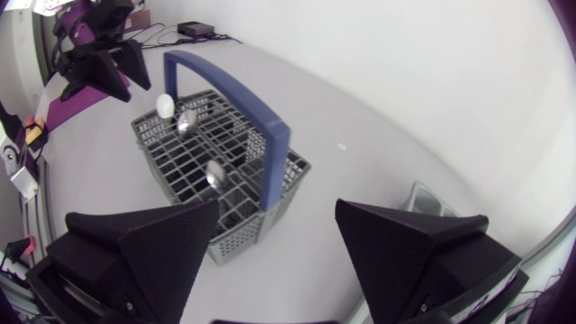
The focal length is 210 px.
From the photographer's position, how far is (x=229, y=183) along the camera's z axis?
0.668 ft

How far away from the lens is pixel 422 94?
0.503 meters

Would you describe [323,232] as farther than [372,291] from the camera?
Yes

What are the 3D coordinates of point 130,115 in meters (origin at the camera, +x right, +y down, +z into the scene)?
(-0.377, -0.091, 0.410)

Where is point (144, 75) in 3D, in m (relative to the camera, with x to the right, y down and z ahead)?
(-0.194, -0.110, 0.232)

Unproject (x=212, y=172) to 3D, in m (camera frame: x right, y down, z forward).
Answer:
(-0.061, 0.019, 0.181)

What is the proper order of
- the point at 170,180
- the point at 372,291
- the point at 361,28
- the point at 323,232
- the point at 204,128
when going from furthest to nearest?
1. the point at 361,28
2. the point at 323,232
3. the point at 204,128
4. the point at 170,180
5. the point at 372,291

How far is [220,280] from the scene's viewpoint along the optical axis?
0.229m

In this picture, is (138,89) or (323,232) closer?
(323,232)

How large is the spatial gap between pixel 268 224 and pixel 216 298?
5.07 inches

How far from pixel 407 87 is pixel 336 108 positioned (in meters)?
0.249

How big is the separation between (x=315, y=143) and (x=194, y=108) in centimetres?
27.7

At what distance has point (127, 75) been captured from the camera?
9.10 inches

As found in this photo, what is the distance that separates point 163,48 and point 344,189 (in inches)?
36.75

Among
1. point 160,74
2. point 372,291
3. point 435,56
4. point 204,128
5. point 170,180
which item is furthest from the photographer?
point 160,74

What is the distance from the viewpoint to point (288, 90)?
1.999ft

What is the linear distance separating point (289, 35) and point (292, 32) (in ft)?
0.072

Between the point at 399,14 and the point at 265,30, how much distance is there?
21.88 inches

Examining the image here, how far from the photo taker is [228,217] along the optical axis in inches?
7.07

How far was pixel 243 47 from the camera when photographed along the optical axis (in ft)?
2.762

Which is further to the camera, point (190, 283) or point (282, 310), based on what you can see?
point (282, 310)

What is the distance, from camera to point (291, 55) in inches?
29.94

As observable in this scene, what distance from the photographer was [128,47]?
208 millimetres
